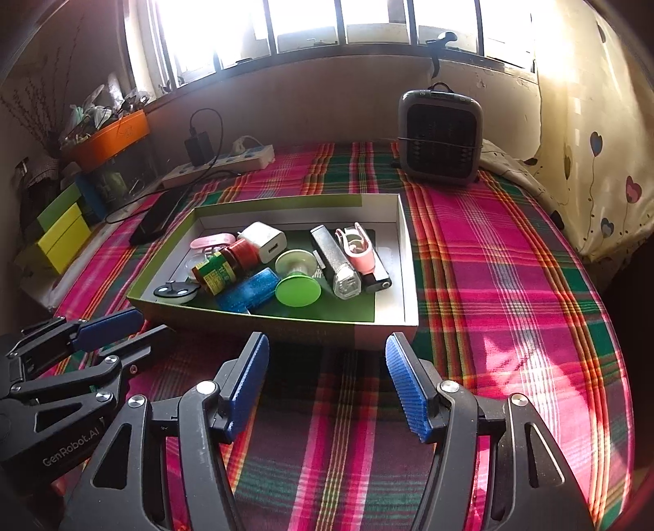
Operator: The point at x=184, y=404 — depth?
Robot: 6.3 centimeters
Operator: Kindly provide the distance between the point at x=184, y=404 and the point at x=331, y=180.
Robot: 33.6 centimeters
Operator: Given the point at x=331, y=180 and the point at x=244, y=124, return the one closer to the camera.
Robot: the point at x=331, y=180
Operator: I need the actual distance from the point at x=232, y=411 to the point at x=193, y=338, not the on-screen one.
Robot: 14.1 centimeters
Operator: the camera and the point at x=232, y=411 less than 3 centimeters apart?
Robot: no
Operator: camera to the point at x=345, y=182 distance pls
Robot: 33.7 centimeters
Operator: what is the distance from camera to the point at x=508, y=167 minus the distance to the point at x=193, y=338
Robot: 14.0 centimeters
Operator: In three-dimensional space, how far apart are the point at x=345, y=182 and the point at x=508, y=167?
Robot: 29.7 centimeters
